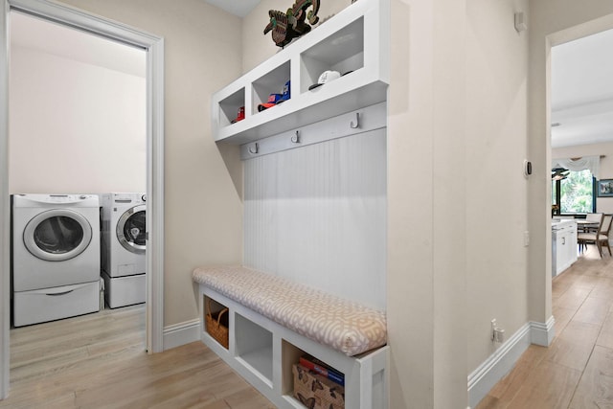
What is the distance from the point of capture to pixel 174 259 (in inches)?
89.7

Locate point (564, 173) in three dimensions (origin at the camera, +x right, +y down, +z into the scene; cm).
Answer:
(745, -88, 886)

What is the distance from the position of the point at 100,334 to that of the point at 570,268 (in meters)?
6.35

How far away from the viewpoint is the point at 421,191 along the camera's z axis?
1.21 metres

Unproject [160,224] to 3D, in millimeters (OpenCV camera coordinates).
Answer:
(-1039, 143, 2184)

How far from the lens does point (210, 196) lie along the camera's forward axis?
2.47 metres

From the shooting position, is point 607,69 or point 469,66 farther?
point 607,69

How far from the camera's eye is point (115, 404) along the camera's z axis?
1.62 metres

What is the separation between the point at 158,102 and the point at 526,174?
2.70 m

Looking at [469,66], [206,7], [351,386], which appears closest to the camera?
[351,386]

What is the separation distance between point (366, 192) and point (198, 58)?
5.75 feet

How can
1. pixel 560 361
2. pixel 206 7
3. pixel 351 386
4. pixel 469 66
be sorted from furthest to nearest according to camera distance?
pixel 206 7 → pixel 560 361 → pixel 469 66 → pixel 351 386

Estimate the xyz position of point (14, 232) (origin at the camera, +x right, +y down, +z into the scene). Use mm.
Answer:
(-2553, 243, 2688)

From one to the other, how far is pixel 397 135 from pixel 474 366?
129cm

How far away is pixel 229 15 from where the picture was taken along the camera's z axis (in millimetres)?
2568

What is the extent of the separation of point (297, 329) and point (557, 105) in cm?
570

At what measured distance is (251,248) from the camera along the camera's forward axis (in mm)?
2539

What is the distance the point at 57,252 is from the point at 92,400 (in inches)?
73.8

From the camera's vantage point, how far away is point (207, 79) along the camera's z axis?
8.02 ft

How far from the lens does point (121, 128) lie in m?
3.82

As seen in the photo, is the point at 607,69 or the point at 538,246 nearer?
the point at 538,246

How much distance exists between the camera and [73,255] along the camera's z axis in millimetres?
2953

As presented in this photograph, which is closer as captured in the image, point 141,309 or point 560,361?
point 560,361
